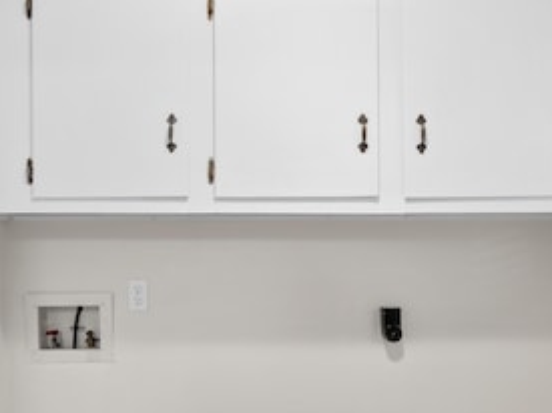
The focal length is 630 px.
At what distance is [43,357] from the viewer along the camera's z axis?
2.24 meters

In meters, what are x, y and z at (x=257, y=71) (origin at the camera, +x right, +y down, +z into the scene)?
(-0.06, -0.43, 2.05)

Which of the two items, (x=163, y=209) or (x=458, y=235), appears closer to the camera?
(x=163, y=209)

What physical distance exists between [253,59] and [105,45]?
1.56 feet

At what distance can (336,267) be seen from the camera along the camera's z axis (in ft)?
7.67

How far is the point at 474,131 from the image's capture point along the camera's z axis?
2078mm

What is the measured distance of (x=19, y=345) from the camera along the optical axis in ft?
7.31

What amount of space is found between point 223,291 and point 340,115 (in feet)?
2.51

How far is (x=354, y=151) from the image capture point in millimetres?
2049

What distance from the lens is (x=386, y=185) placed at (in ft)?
6.74

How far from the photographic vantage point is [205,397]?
2264mm

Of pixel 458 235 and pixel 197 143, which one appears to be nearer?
pixel 197 143

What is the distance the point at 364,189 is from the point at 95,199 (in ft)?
2.82

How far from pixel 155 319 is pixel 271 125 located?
836 millimetres

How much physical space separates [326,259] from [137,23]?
1046 mm

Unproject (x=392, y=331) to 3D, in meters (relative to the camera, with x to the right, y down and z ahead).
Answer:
(0.42, 0.46, 2.28)

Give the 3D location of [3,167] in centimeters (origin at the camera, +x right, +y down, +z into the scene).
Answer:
(-87, -12, 197)

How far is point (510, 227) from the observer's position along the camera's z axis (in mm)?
2389

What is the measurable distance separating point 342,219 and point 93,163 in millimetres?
913

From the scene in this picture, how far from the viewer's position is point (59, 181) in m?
1.97
